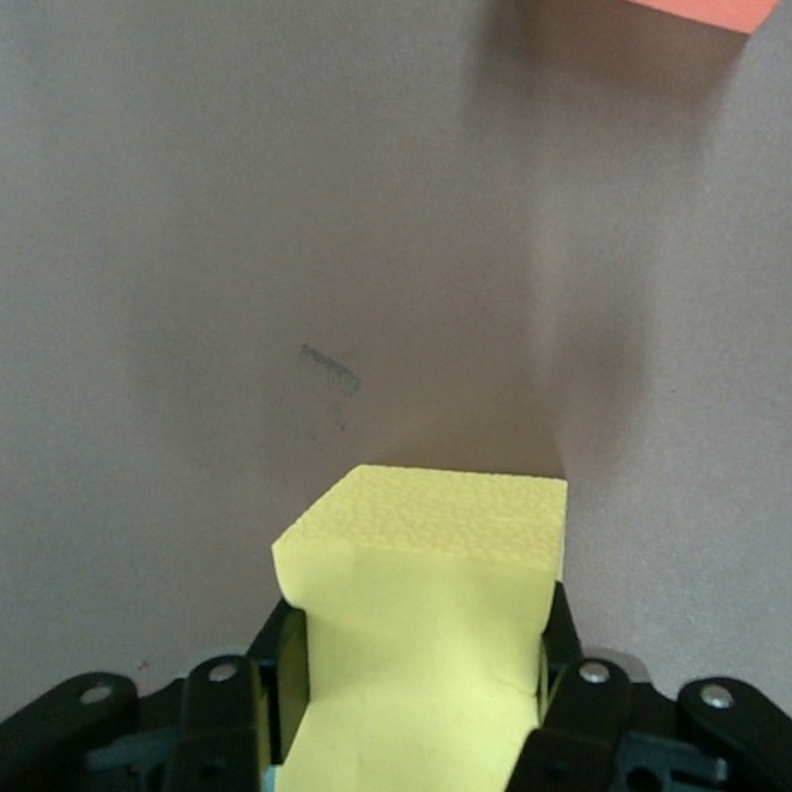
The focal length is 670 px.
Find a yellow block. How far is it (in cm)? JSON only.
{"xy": [421, 573], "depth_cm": 12.7}
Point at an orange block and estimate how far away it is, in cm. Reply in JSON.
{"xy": [732, 0], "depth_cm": 14.8}
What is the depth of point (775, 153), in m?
0.164
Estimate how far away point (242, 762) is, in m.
0.086
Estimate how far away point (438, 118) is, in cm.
17.3
